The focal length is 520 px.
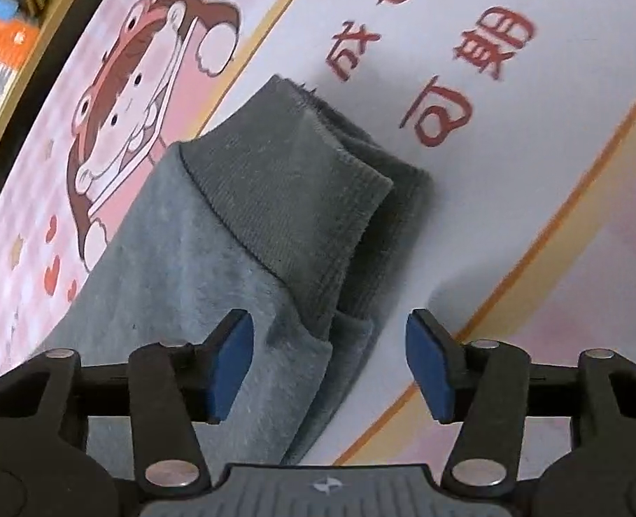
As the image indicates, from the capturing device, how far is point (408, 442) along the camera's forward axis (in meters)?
0.164

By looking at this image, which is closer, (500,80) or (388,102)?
(500,80)

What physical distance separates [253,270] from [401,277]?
0.174 feet

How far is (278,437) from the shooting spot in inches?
6.57

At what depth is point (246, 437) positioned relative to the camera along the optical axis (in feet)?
0.551

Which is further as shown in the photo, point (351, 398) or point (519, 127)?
point (351, 398)

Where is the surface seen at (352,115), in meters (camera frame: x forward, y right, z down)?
(0.209, 0.014, -0.058)

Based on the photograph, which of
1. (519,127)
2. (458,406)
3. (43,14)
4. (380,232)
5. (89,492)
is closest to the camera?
(89,492)

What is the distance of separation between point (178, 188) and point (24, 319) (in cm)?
33.2

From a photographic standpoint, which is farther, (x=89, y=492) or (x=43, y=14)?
(x=43, y=14)

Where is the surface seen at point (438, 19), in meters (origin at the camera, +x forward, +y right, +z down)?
(0.189, 0.048, -0.094)

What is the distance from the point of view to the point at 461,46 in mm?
180

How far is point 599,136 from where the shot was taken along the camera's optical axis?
14.1 centimetres

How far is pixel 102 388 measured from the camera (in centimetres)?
8.6

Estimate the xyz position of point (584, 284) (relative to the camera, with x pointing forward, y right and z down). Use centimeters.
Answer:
(13.7, 7.6, 0.9)

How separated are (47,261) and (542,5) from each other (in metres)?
0.403

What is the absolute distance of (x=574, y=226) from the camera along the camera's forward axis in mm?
142

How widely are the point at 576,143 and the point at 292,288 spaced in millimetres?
98

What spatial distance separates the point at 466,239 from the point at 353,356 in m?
0.055

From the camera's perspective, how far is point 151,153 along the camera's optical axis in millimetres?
317

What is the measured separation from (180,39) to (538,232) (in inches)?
11.06

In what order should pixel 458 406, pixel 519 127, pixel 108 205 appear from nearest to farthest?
1. pixel 458 406
2. pixel 519 127
3. pixel 108 205

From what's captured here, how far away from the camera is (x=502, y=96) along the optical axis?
0.166 m
